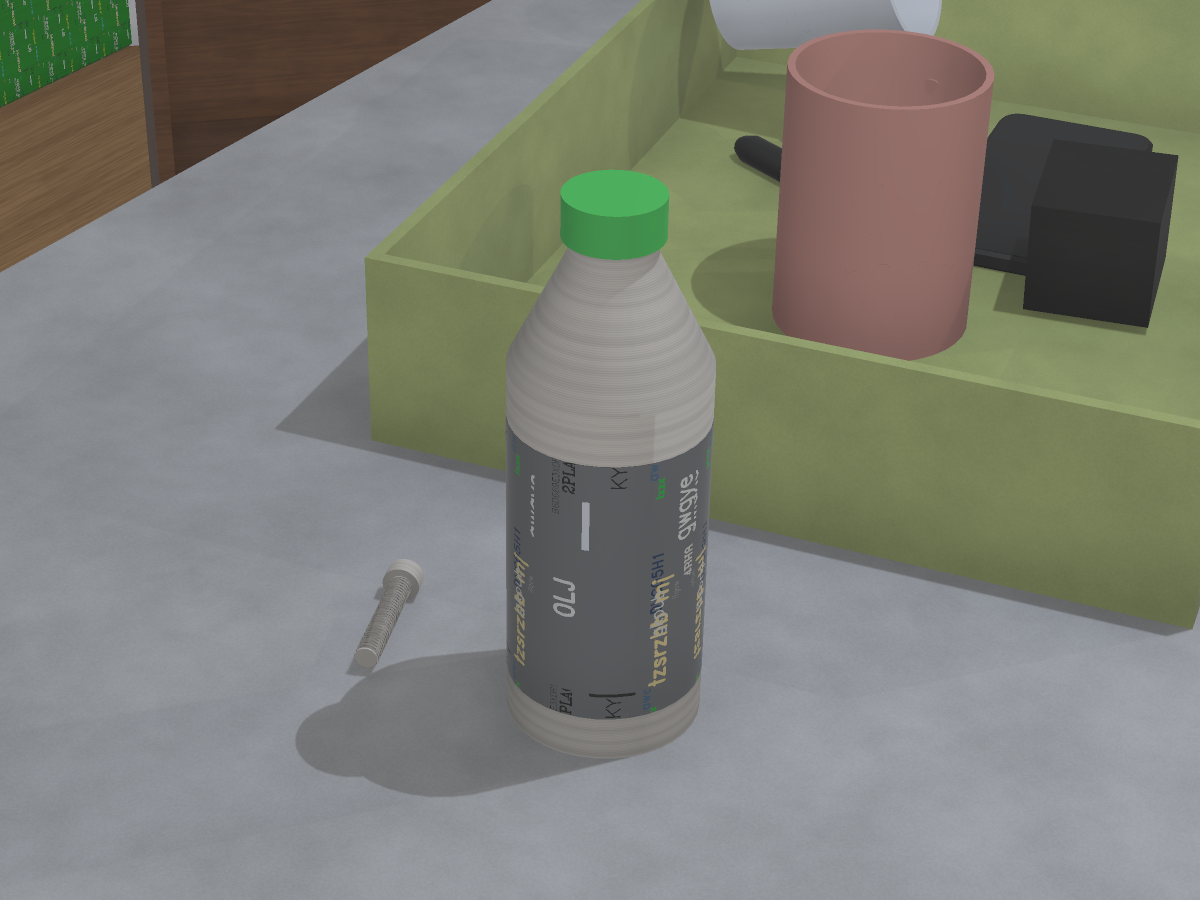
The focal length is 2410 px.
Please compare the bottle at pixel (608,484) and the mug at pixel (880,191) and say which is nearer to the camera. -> bottle
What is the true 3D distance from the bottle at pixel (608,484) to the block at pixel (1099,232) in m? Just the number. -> 0.333
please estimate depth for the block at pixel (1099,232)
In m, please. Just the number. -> 0.933
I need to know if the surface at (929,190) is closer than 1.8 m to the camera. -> Yes.
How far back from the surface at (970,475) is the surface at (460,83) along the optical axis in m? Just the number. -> 0.372
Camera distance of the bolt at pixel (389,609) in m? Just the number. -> 0.776
